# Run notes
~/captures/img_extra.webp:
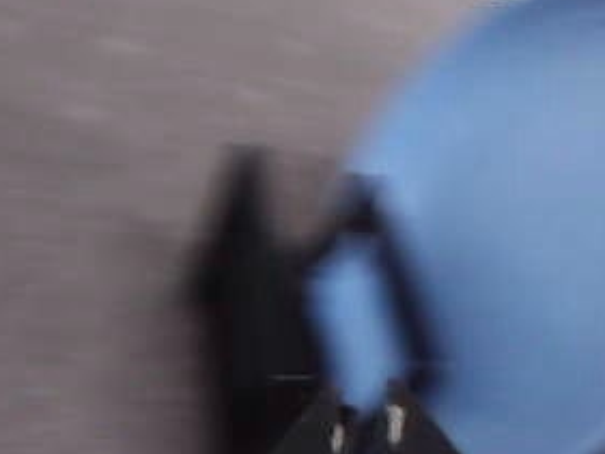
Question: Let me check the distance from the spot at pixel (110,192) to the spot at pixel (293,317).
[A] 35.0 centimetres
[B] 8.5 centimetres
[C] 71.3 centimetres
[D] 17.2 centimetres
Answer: [D] 17.2 centimetres

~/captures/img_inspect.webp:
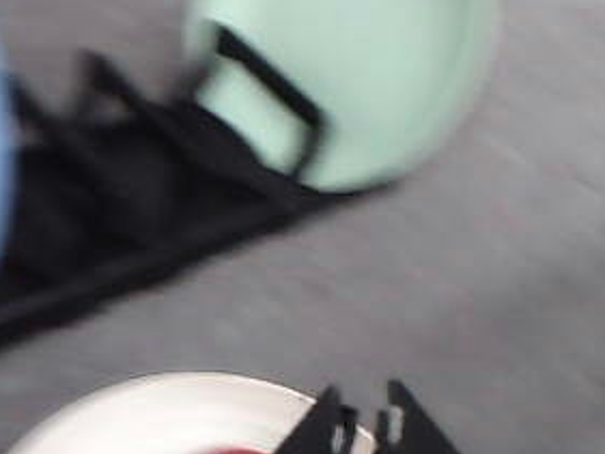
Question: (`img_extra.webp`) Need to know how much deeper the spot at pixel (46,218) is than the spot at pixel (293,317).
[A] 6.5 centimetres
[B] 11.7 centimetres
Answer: [B] 11.7 centimetres

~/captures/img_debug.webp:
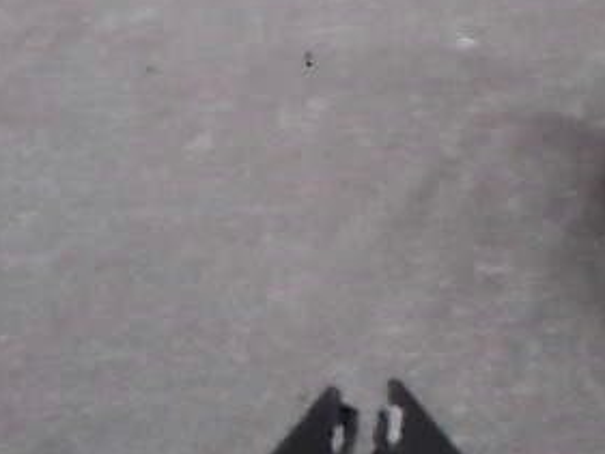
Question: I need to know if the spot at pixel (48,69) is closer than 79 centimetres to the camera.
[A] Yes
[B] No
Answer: [A] Yes

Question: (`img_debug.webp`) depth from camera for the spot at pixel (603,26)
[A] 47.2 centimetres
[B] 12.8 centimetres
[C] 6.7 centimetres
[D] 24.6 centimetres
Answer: [A] 47.2 centimetres

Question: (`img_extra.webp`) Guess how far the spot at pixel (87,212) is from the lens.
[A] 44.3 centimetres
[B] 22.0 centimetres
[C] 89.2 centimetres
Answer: [A] 44.3 centimetres

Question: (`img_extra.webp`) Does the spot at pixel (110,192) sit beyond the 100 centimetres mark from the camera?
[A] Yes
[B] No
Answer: [B] No

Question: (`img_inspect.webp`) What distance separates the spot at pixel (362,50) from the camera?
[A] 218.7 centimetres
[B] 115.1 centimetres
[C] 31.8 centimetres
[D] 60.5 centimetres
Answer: [D] 60.5 centimetres

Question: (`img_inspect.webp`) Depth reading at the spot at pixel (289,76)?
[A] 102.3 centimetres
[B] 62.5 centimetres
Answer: [B] 62.5 centimetres

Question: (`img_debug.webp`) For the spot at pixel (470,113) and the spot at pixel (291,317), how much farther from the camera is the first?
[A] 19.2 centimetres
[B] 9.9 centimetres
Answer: [B] 9.9 centimetres

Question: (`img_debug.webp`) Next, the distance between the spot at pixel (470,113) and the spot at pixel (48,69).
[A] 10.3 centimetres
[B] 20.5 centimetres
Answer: [B] 20.5 centimetres

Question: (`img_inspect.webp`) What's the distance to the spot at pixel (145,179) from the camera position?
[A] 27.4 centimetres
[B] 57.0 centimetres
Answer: [B] 57.0 centimetres

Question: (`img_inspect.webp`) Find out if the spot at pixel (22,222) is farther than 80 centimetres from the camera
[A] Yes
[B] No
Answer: [B] No

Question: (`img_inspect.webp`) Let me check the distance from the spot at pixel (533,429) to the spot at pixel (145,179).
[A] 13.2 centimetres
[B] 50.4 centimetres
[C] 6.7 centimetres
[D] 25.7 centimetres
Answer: [D] 25.7 centimetres

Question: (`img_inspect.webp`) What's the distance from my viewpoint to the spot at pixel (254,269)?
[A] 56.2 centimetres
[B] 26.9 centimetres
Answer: [A] 56.2 centimetres

